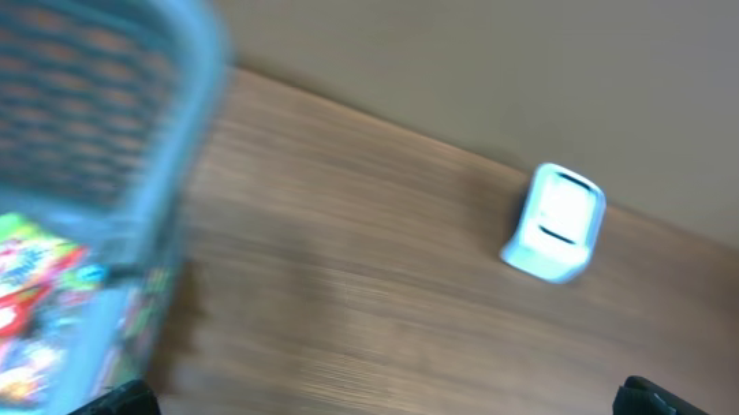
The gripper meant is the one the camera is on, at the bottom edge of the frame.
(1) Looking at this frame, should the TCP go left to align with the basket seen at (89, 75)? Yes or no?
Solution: yes
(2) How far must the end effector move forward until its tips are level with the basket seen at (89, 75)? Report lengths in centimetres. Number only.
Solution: 23.7
